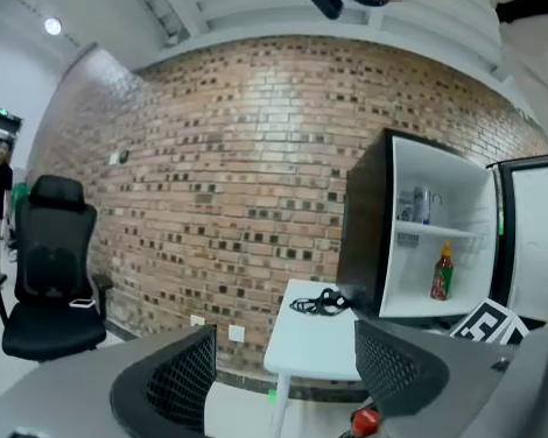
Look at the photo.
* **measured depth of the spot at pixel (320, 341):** 283 millimetres
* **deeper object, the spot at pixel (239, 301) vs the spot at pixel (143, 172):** the spot at pixel (143, 172)
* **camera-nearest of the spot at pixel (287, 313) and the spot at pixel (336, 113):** the spot at pixel (287, 313)
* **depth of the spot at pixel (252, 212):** 908 millimetres
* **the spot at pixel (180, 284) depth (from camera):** 940 millimetres
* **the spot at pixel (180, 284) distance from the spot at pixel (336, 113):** 1335 millimetres
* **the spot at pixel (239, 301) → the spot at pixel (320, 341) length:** 675 millimetres
